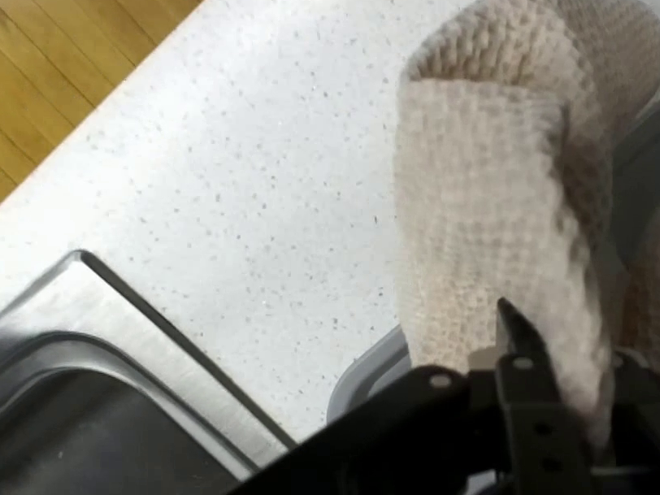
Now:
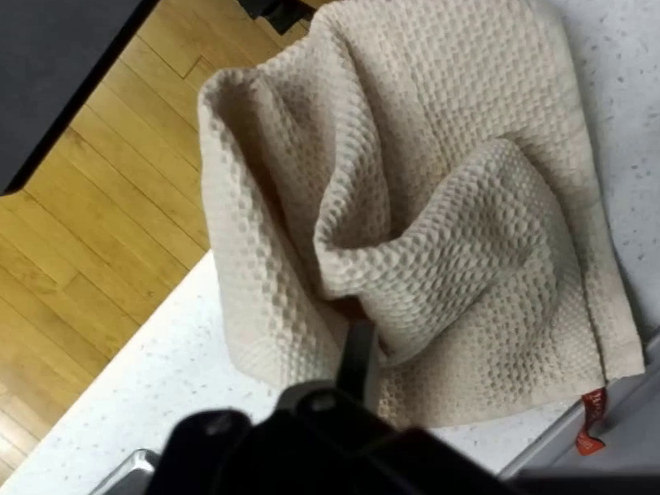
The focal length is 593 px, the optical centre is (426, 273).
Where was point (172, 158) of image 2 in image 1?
[108, 50]
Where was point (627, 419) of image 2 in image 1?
hidden
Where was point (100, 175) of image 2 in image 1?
[25, 60]
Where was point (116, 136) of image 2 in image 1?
[46, 18]
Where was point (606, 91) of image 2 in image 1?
out of view
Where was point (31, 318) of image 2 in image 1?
out of view
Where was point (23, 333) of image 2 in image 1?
out of view
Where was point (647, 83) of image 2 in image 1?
out of view
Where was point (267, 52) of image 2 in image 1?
out of view
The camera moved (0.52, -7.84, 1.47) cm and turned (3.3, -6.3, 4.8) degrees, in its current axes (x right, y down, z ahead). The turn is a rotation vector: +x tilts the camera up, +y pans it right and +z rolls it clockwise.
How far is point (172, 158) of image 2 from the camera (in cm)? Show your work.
Same point in image 1: (108, 50)
Lens distortion: small
Without the rotation = (108, 50) rotated by (-3.3, 6.3, -4.8) degrees = (178, 121)
Parallax in y = 121 - 158 = -37 px
Pixels from centre = 121 - 273 = -152 px
Depth = (focal length * move down - pixels from centre * move ahead) / parallax = (593 * (-7.84) - (-152) * 1.47) / (-37) = (-4649.12 - (-223.44)) / (-37) = -4425.68 / (-37) = 119.6 cm
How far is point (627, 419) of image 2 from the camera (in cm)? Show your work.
Same point in image 1: hidden, so can't triangulate
Depth ≈ 29.9 cm
